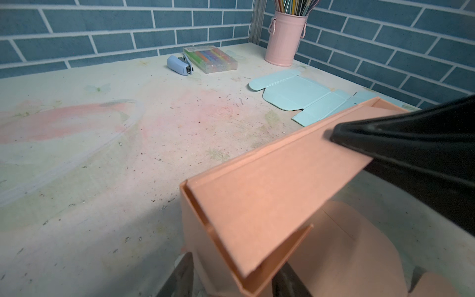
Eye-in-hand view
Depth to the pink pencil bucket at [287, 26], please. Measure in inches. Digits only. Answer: 18.2
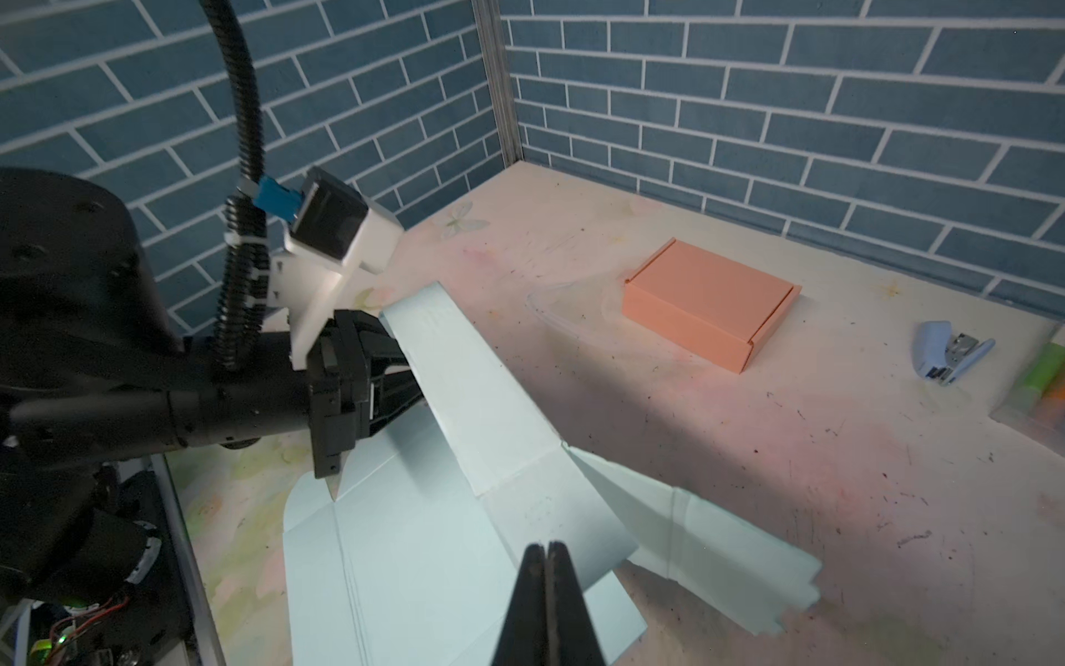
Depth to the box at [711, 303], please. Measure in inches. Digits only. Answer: 15.6
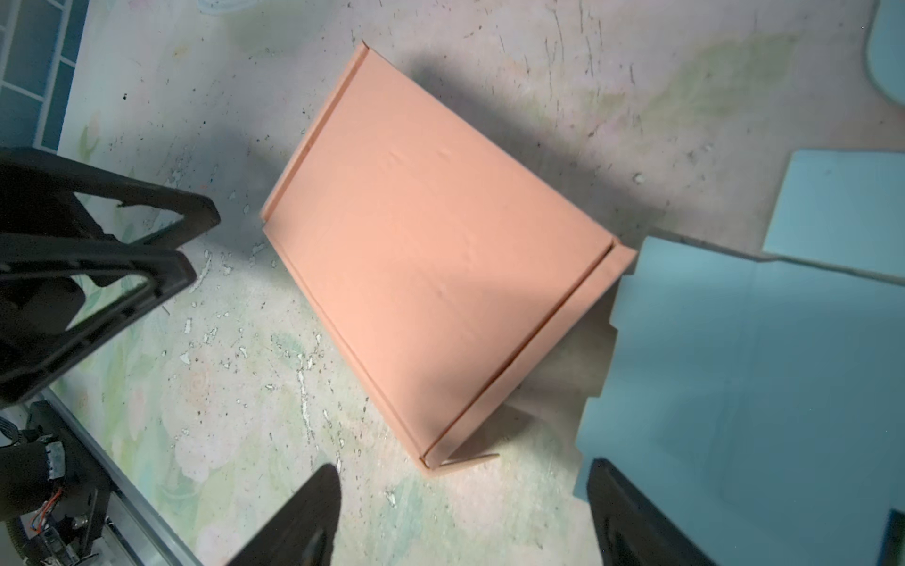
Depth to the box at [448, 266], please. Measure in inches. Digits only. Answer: 4.6
